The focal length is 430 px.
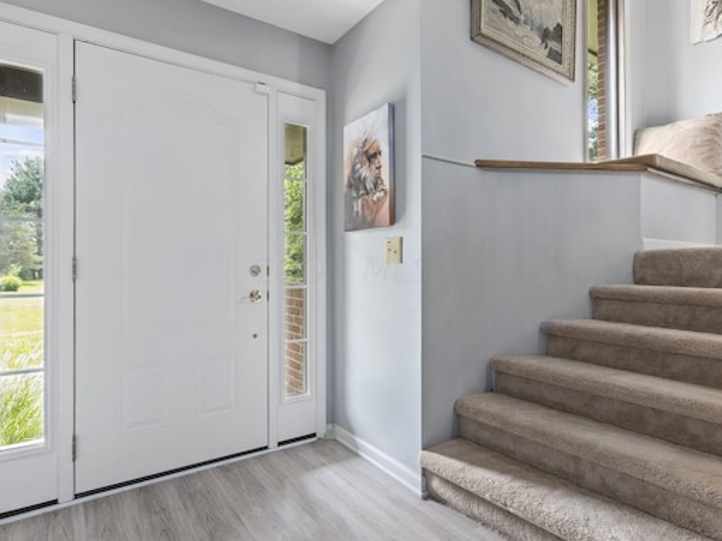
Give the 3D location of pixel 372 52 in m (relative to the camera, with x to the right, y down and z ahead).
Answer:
(0.06, -1.16, 2.30)

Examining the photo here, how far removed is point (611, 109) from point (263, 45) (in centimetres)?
275

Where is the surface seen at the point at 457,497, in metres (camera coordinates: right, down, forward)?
(0.40, 0.96, 1.86)

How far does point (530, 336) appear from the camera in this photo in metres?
2.29

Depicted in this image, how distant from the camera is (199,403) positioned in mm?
2168

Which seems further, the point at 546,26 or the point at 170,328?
the point at 546,26

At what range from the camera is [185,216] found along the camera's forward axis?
2.11 meters

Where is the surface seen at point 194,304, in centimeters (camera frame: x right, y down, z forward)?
(-84, 17, 214)

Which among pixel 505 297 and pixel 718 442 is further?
pixel 505 297

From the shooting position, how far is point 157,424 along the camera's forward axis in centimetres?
204

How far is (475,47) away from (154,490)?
2.66 meters

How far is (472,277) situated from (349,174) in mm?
879

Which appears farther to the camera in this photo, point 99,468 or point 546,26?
point 546,26

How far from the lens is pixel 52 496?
1781 millimetres

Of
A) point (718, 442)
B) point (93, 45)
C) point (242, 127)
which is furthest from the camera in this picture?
point (242, 127)

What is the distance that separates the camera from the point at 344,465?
2.27m

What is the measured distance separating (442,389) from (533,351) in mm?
582

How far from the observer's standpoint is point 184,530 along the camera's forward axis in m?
1.69

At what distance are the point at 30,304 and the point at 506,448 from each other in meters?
2.10

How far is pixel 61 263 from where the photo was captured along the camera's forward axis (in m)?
1.79

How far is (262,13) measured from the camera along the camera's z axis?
7.44 ft

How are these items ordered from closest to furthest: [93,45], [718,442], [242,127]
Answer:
[718,442] < [93,45] < [242,127]

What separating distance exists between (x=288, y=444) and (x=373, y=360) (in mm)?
711
